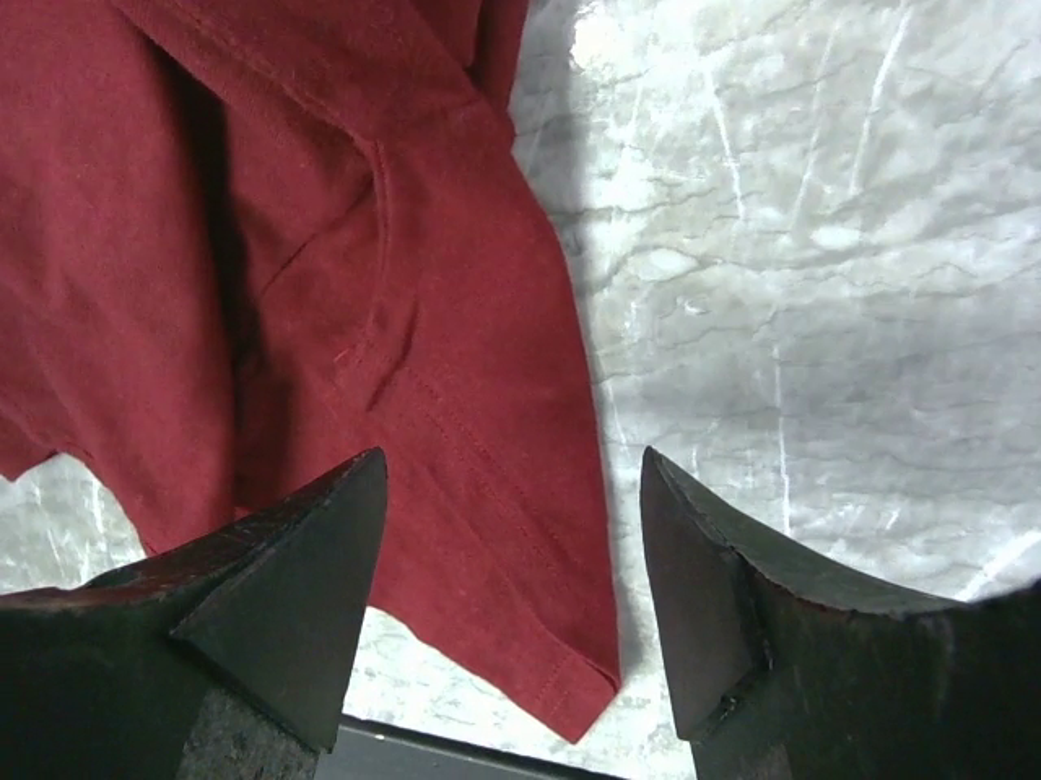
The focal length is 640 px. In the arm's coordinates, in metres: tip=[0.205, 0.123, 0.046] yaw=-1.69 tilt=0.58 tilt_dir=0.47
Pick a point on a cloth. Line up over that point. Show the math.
Cloth: at (280, 252)
Spot straight below the gripper: (558, 407)
Error right in the picture ≈ -0.080 m
Error up in the picture ≈ 0.040 m
Picture right, in the arm's axes = (cos(yaw), sin(yaw)) = (cos(-1.69), sin(-1.69)) = (-0.119, -0.993)
Picture up, in the arm's axes = (-sin(yaw), cos(yaw)) = (0.993, -0.119)
Move = error right × picture right + error up × picture up = -0.080 × (-0.119, -0.993) + 0.040 × (0.993, -0.119) = (0.049, 0.075) m
Target = tip + move = (0.205, 0.123) + (0.049, 0.075) = (0.254, 0.198) m
Distance to move = √(0.049² + 0.075²) = 0.090 m
Lined up before moving (within 0.02 m)? 0.090 ≥ 0.02, so no
